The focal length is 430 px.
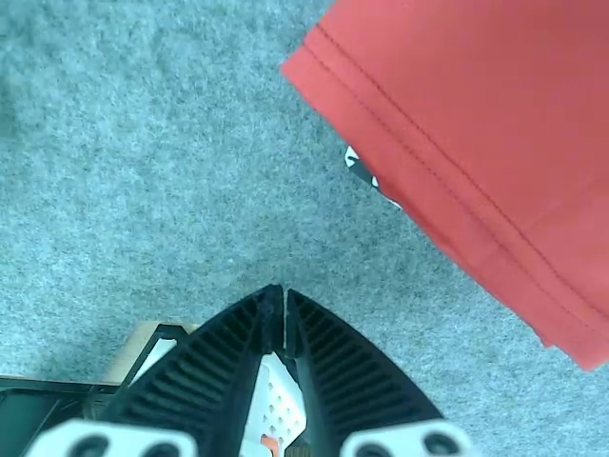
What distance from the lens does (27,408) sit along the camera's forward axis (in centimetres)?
25.7

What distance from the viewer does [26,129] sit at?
0.197 m

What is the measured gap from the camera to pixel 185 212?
21.3cm

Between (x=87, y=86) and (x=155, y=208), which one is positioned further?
(x=155, y=208)

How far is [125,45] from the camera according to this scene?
18.0 centimetres

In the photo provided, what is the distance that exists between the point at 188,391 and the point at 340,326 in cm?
4.1

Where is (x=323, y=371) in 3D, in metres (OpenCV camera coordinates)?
(0.002, 0.032, 0.096)

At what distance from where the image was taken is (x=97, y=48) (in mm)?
181

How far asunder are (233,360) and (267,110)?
0.124 metres

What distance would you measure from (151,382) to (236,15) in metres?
0.146

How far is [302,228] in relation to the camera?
0.707 ft

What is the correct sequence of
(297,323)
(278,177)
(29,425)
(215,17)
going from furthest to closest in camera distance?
(29,425), (278,177), (215,17), (297,323)

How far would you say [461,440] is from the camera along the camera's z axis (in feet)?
0.249

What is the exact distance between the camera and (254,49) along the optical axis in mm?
180

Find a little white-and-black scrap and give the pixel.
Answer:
(361,167)

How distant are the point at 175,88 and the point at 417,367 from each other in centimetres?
19.7

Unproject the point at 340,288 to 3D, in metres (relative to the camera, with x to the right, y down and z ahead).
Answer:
(0.014, 0.032, 0.230)

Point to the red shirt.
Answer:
[476,125]

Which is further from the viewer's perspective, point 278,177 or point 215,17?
point 278,177
